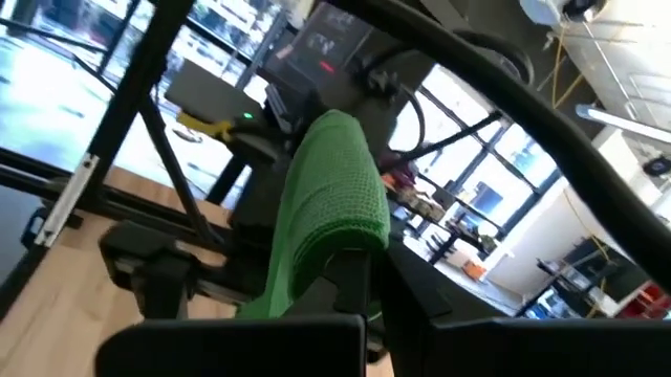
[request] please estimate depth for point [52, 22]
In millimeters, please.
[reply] 2652 millimeters
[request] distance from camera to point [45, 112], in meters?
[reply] 2.177 meters
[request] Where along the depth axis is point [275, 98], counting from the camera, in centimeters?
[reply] 130.5 centimeters
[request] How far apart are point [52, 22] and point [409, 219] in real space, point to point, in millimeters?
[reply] 3690 millimeters
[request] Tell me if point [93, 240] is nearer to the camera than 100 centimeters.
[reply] yes
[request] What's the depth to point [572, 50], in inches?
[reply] 146.4 inches
